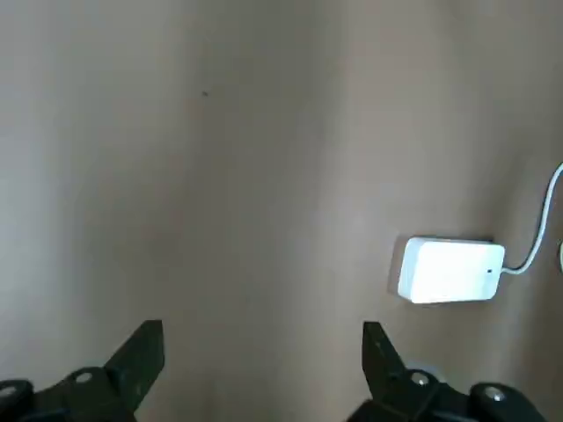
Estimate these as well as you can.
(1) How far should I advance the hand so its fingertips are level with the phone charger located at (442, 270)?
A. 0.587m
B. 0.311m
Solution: B
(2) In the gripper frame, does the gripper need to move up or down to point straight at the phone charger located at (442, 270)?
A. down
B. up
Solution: A
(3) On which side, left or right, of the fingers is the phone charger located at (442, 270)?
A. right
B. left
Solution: A
